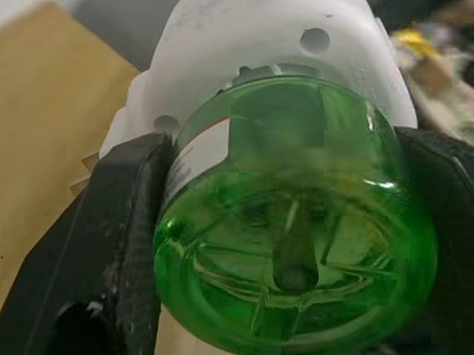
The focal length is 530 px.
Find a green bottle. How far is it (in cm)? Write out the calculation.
Position in the image: (296, 236)
Edge pixels: (162, 218), (429, 218)
Span in pixels = 429 - 162 = 267 px
True span ~ 3.9 cm
Distance = focal length * true span / span in pixels = 530 * 3.9 / 267 = 7.7 cm
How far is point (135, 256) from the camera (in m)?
0.071
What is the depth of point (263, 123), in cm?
8.4
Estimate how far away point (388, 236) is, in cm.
7.7
